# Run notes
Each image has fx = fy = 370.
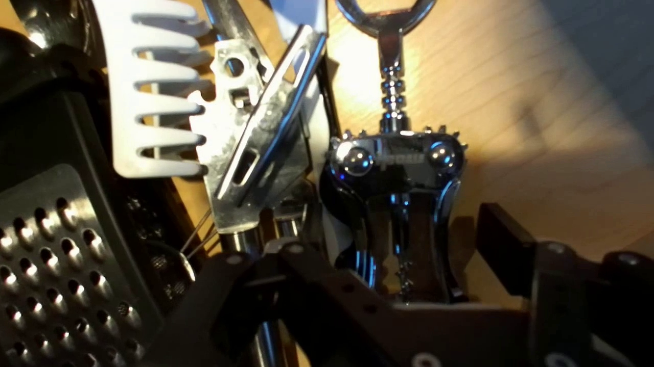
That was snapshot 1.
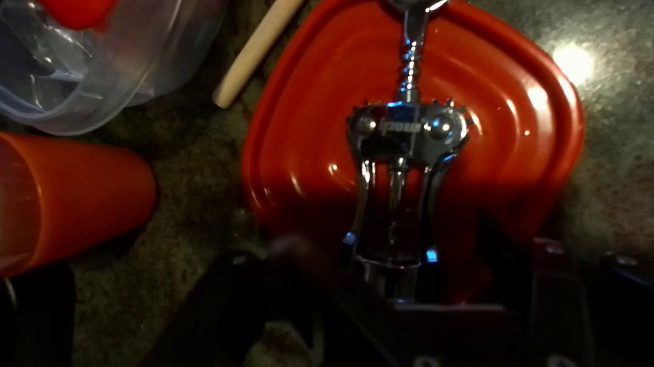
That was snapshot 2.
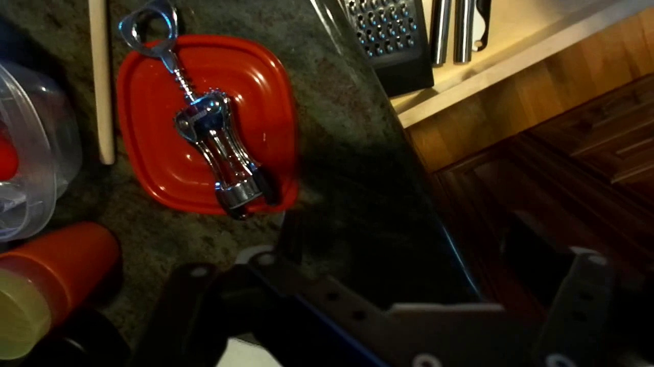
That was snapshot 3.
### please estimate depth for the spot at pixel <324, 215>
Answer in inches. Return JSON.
{"answer_in": 14.1}

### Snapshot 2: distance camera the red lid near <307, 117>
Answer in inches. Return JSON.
{"answer_in": 8.3}

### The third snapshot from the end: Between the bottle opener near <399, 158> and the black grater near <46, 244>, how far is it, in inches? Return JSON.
{"answer_in": 5.8}

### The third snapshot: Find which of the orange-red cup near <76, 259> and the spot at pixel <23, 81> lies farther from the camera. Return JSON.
{"answer": "orange-red cup near <76, 259>"}

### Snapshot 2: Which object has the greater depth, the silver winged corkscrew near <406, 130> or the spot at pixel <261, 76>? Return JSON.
{"answer": "spot at pixel <261, 76>"}

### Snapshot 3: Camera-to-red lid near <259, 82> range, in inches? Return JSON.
{"answer_in": 12.2}

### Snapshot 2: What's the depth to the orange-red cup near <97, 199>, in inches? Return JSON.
{"answer_in": 8.5}

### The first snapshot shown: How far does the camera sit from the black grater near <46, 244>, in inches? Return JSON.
{"answer_in": 6.0}

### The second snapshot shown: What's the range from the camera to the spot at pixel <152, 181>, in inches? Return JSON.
{"answer_in": 10.4}

